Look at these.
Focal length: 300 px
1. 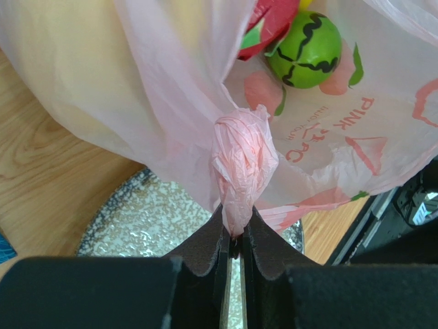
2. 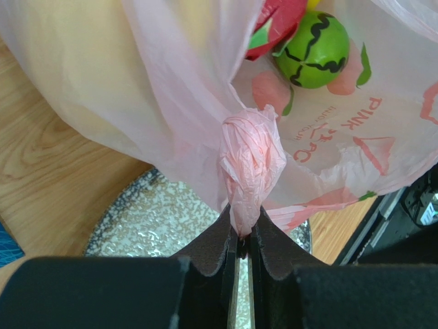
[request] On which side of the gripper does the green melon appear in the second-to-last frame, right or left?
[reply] right
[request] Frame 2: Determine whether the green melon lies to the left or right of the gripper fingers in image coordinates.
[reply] right
